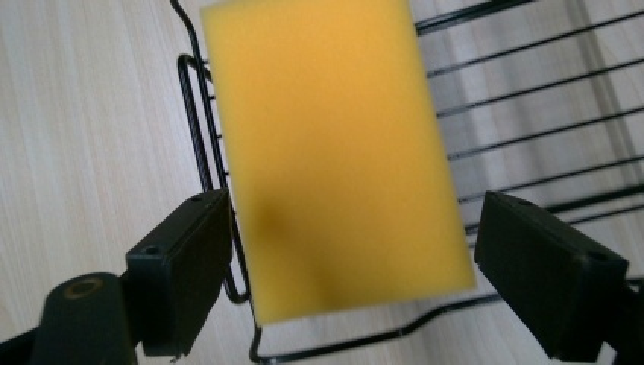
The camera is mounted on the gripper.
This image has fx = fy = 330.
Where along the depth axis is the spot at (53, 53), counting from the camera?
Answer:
The estimated depth of the spot at (53, 53) from the camera is 7.8 inches.
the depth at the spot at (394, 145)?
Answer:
The distance from the camera to the spot at (394, 145) is 4.0 inches.
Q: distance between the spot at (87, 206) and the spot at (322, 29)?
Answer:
The estimated distance from the spot at (322, 29) to the spot at (87, 206) is 6.8 inches.
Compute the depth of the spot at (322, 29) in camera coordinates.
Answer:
The spot at (322, 29) appears at a camera distance of 4.3 inches.
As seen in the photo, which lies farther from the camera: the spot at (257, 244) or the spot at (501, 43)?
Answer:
In this photo, of the spot at (257, 244) and the spot at (501, 43), the more distant one is the spot at (501, 43).
